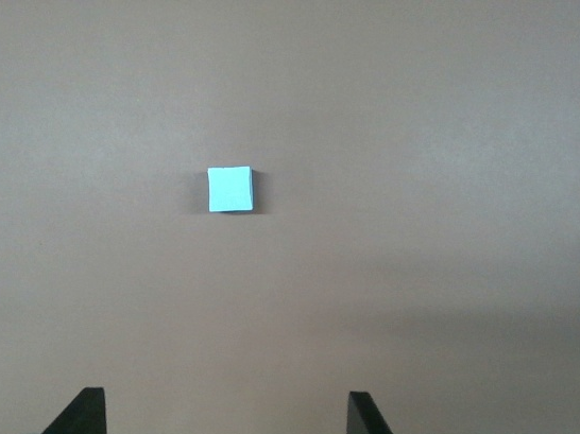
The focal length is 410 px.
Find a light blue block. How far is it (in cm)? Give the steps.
Pixel: (229, 183)
Edges: (210, 190), (252, 188)
Apparent span = sqrt((252 - 210)**2 + (190 - 188)**2) = 42 px
Real span ~ 6.0 cm
Distance from the camera = focal length * real span / apparent span = 410 * 6.0 / 42 = 58.6 cm
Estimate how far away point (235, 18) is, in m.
0.59
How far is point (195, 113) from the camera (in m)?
0.61
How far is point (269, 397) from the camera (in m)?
0.69
